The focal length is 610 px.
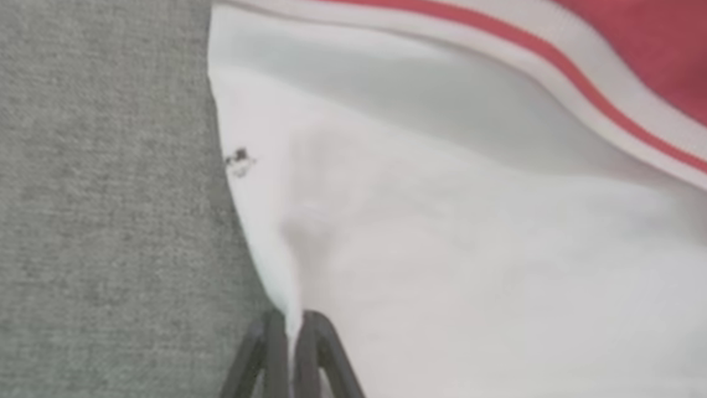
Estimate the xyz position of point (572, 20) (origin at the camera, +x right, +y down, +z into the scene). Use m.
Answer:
(0.048, -0.039, 0.146)

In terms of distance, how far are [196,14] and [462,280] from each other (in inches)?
3.40

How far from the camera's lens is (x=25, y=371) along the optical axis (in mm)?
89

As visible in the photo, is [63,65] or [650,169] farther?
[650,169]

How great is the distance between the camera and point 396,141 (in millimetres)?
140

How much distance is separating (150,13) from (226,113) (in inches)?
1.34

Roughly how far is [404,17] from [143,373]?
3.70 inches

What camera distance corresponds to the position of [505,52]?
14.1cm

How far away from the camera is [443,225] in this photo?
13.2cm

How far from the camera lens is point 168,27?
140 millimetres

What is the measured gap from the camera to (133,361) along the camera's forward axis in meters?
0.096

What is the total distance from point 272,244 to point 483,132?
0.198ft

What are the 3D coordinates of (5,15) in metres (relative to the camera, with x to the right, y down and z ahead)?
(-0.074, -0.039, 0.127)

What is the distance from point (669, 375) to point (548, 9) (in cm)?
8.2

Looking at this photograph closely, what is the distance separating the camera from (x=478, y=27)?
0.464 ft

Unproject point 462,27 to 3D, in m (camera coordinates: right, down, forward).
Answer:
(0.023, -0.037, 0.141)

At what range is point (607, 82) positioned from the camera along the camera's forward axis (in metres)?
0.148

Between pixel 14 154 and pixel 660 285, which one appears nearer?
pixel 14 154

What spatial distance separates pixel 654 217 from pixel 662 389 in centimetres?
4.1

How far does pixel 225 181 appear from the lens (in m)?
0.121

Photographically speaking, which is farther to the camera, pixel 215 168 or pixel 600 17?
pixel 600 17
